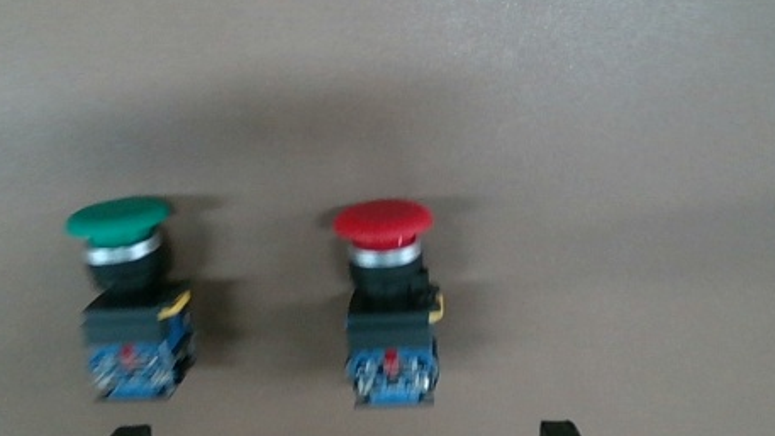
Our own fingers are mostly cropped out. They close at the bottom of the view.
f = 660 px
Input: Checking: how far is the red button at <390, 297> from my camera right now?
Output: 10.2 inches
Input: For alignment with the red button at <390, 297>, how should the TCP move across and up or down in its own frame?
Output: right by 0.5 inches and up by 0.3 inches
